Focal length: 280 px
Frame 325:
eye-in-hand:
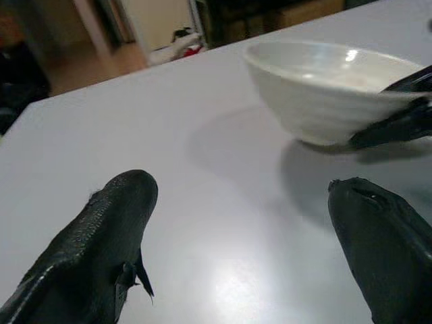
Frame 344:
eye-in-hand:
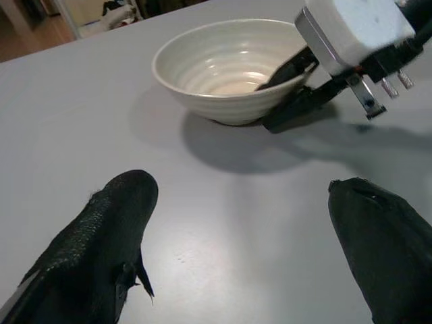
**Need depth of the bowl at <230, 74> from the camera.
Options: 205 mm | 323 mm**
323 mm

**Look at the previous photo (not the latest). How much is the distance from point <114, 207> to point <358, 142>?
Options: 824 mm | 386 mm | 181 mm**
181 mm

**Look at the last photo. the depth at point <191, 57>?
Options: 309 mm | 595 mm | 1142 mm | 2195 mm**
309 mm

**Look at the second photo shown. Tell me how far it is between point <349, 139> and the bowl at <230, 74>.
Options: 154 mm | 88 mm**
154 mm

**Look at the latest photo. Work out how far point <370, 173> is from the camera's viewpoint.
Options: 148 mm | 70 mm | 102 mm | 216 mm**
216 mm

